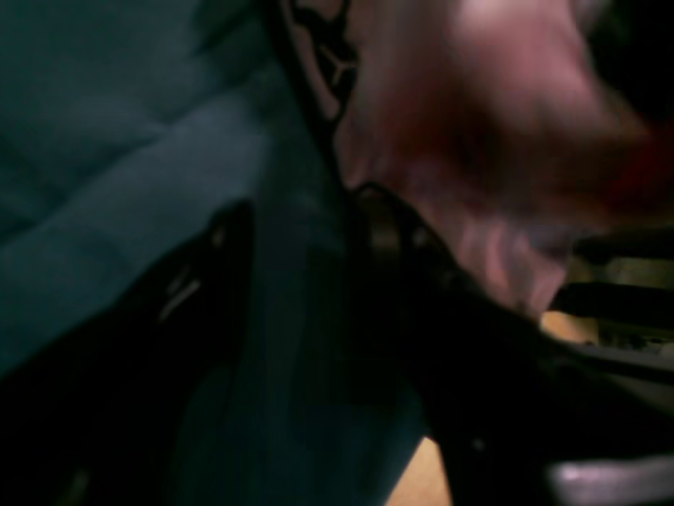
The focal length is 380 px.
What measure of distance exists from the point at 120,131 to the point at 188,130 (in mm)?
17

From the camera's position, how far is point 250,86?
10.8cm

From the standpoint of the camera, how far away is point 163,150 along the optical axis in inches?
3.87

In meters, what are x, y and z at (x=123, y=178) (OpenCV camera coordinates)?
(-0.054, -0.019, 0.092)

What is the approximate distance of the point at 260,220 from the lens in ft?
0.354

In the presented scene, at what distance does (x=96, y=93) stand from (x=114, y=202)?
0.026 meters

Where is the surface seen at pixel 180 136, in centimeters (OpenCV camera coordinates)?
(-4.2, -3.1, 10.1)

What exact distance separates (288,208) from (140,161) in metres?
0.041

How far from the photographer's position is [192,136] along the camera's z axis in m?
0.102

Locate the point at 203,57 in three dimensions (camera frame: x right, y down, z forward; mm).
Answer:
(-36, -53, 101)

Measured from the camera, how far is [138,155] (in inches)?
3.76

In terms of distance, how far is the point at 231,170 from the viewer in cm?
10.6

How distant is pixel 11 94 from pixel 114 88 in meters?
0.021

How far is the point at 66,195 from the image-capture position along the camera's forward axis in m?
0.087

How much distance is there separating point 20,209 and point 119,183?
2.1 cm

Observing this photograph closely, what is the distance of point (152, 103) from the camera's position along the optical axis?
0.097 metres

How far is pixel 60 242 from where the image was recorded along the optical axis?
0.276ft

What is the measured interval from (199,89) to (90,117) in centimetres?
2.9
